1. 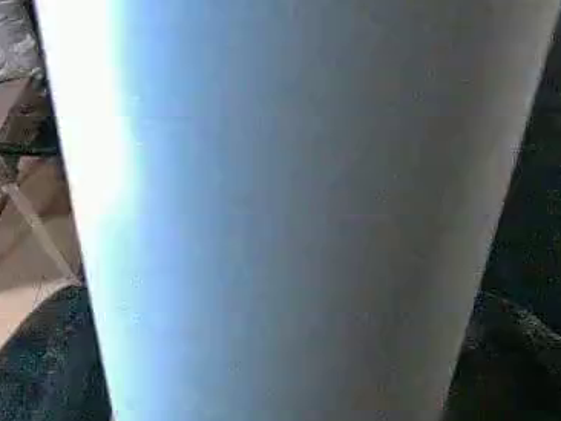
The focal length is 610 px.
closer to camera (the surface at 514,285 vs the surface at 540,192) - The surface at 514,285
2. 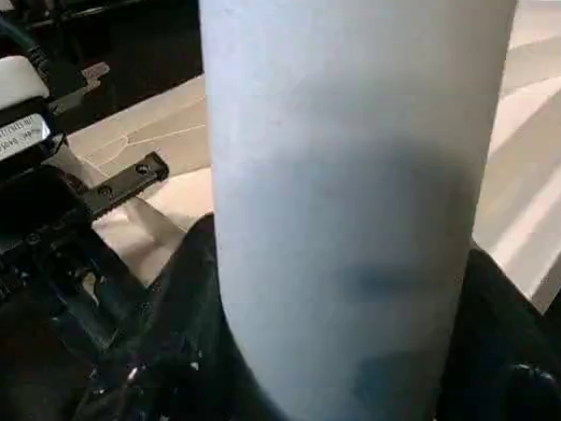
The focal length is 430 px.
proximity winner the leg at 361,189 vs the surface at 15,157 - The leg at 361,189
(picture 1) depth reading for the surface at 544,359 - 79 millimeters
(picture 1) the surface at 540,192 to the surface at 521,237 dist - 33 millimeters
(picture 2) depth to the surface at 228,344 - 71 millimeters
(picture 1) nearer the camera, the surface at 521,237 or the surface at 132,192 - The surface at 132,192
